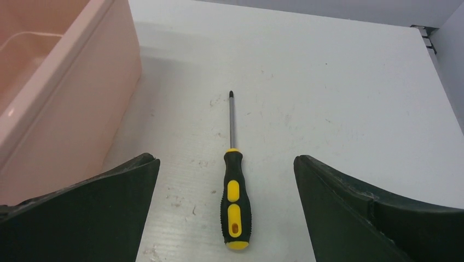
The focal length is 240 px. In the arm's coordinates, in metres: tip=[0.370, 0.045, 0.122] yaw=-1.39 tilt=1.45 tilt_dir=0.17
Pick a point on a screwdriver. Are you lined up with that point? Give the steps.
Screwdriver: at (236, 207)
Where the gripper would land if lowered vertically: (224, 202)
Offset right in the image: about 0.011 m
Offset up in the image: about -0.005 m
Image right, in the arm's axes = (cos(yaw), sin(yaw)) = (cos(-1.39), sin(-1.39)) = (0.180, -0.984)
Image up, in the arm's axes = (-sin(yaw), cos(yaw)) = (0.984, 0.180)
Move = offset right * image right + offset up * image up = 0.011 * (0.180, -0.984) + (-0.005) * (0.984, 0.180) = (-0.003, -0.012) m
New position = tip + move = (0.370, 0.045) + (-0.003, -0.012) = (0.367, 0.033) m
Distance to move = sqrt((-0.003)^2 + (-0.012)^2) = 0.012 m
Lined up (within 0.02 m)? 0.012 < 0.02, so yes
